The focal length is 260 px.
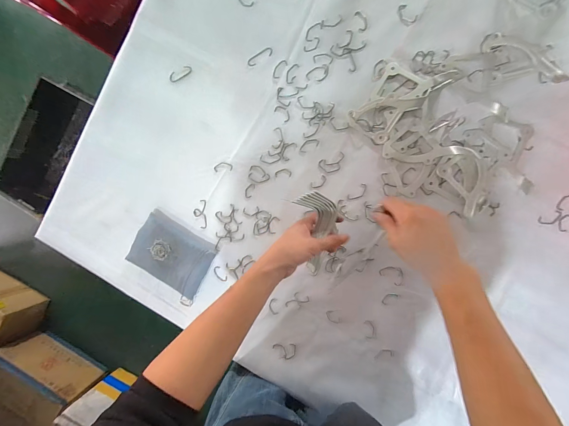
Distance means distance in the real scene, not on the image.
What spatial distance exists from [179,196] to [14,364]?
4.314ft

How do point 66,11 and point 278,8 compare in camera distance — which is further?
point 66,11

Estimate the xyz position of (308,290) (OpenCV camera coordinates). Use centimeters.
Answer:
(4.8, 15.6, 52.0)

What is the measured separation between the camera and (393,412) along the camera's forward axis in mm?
514

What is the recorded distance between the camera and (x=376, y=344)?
505 mm

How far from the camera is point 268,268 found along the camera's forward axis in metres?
0.328

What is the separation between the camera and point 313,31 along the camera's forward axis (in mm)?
512

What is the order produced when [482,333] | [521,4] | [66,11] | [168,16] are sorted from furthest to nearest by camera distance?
[66,11] → [168,16] → [521,4] → [482,333]

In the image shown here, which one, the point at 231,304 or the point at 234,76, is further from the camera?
the point at 234,76

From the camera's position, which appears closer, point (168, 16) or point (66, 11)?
point (168, 16)

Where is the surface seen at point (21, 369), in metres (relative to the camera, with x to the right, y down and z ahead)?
(-1.156, 0.690, 1.141)

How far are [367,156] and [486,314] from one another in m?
0.320

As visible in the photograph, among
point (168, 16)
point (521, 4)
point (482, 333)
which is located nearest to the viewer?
point (482, 333)

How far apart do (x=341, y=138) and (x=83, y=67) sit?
1532 mm

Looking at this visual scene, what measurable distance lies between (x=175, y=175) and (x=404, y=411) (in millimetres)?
668

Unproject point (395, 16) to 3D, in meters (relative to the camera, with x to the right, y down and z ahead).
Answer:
(0.209, -0.372, 0.491)

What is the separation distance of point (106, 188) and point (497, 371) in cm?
71.4

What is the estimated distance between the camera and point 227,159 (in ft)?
1.776

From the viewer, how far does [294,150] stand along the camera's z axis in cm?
52.2

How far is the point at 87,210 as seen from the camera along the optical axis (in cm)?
58.8

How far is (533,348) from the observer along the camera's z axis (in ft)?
1.538

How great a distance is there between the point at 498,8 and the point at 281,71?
40.2 cm

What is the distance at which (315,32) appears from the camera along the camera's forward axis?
51.1 cm
